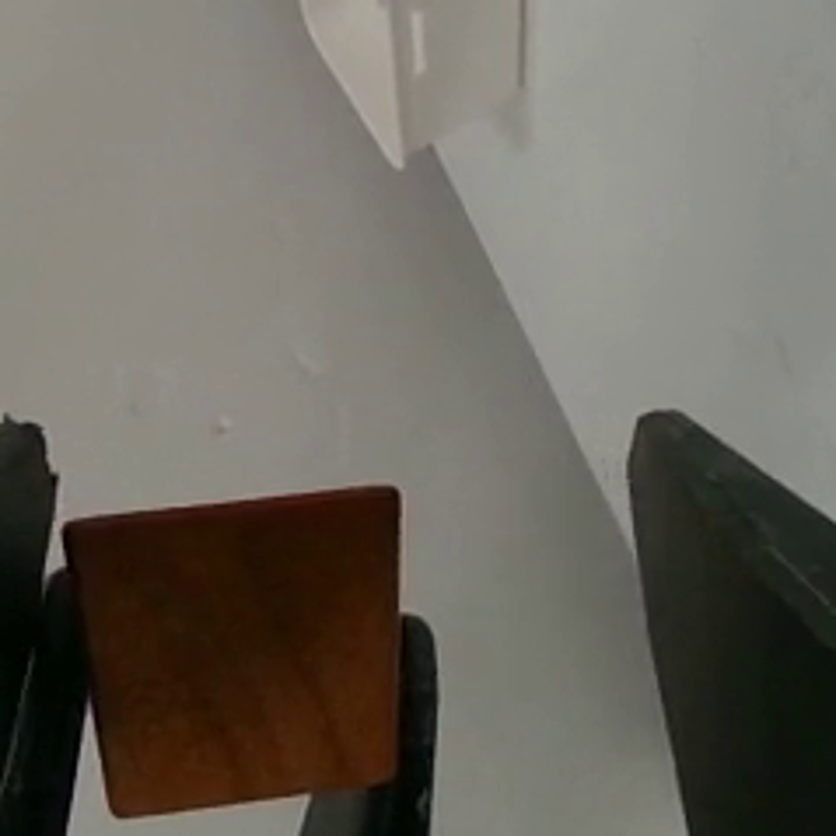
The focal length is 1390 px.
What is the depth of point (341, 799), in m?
0.160
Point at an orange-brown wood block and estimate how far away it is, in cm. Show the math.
Pixel: (236, 620)
Opposite edges: (92, 669), (398, 636)
Size in the image = √((398 - 92)² + (669 - 636)²) = 308 px
Actual size ≈ 2.8 cm
Depth = focal length × actual size / size in the image = 1390 × 2.8 / 308 = 12.6 cm
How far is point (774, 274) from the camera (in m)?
0.428
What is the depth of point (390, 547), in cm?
12.3
